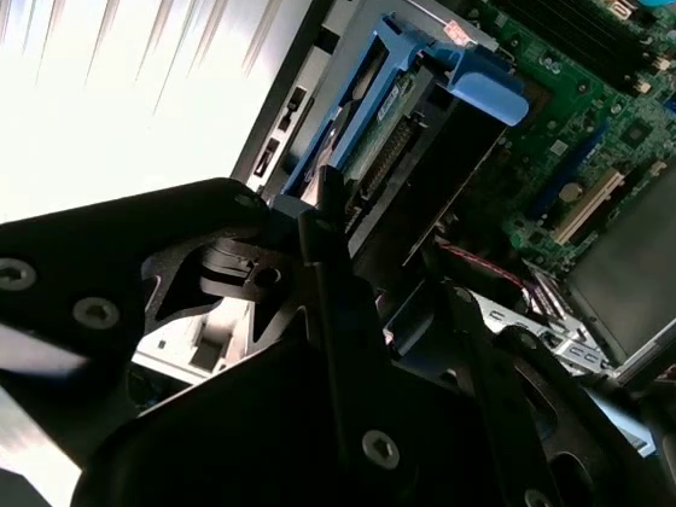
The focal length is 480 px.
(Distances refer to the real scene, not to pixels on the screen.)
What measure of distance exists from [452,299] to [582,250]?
1.418ft

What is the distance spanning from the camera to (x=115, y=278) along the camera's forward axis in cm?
7.6

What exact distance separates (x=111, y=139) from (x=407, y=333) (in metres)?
0.425

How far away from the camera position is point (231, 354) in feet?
1.906

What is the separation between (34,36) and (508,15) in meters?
0.400

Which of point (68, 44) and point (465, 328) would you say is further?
point (68, 44)

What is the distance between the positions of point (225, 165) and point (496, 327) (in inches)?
11.48

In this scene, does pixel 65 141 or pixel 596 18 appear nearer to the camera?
pixel 596 18

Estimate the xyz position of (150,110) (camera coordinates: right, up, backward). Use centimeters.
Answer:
(-17.4, 13.3, -44.0)

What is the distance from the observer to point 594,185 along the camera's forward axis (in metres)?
0.450

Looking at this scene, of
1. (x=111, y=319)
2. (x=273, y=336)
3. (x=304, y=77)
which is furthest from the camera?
(x=304, y=77)

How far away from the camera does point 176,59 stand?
0.416m

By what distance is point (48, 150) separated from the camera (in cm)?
46.2

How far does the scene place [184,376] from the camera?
2.019 ft

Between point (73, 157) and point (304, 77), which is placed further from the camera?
point (73, 157)

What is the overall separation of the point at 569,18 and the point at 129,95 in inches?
15.04

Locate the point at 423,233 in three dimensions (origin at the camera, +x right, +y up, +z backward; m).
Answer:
(0.024, 0.006, -0.134)

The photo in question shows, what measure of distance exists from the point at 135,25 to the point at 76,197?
0.188 meters

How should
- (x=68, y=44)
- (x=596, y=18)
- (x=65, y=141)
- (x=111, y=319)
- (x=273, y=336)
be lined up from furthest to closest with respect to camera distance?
(x=65, y=141), (x=68, y=44), (x=596, y=18), (x=273, y=336), (x=111, y=319)

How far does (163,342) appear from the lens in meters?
0.590

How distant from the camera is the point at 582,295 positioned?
476mm

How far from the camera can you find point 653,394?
1.993ft

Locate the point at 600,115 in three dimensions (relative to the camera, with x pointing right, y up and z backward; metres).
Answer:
(0.233, 0.123, -0.420)
